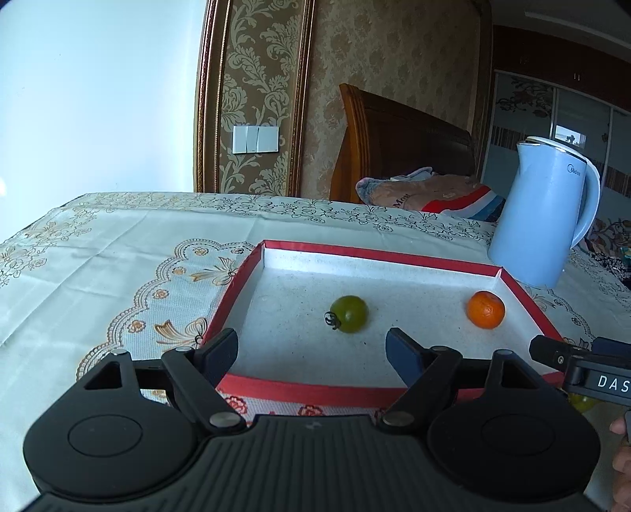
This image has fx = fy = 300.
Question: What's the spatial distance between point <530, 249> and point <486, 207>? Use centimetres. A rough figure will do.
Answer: My estimate is 134 cm.

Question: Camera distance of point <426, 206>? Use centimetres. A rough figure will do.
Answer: Its depth is about 102 cm.

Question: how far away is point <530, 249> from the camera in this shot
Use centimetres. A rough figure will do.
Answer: It's 37 cm away.

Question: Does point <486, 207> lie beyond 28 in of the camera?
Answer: yes

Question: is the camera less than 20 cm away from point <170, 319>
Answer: no

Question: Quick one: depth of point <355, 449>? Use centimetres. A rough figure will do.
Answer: 5 cm.

